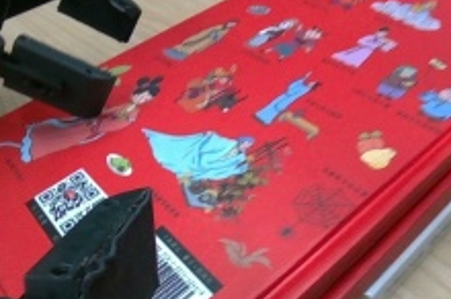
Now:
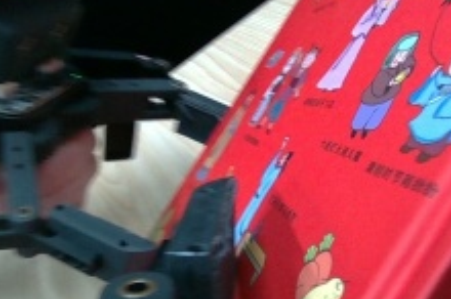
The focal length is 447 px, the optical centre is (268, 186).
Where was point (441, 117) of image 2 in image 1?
moved
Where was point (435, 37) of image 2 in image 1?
moved
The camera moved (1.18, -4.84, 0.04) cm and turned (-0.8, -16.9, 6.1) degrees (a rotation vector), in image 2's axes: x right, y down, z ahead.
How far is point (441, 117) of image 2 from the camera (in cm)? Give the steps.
Same point in image 1: it moved, so can't triangulate
Depth ≈ 6.5 cm
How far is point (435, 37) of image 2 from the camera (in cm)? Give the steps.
Same point in image 1: it moved, so can't triangulate
Depth ≈ 7.7 cm
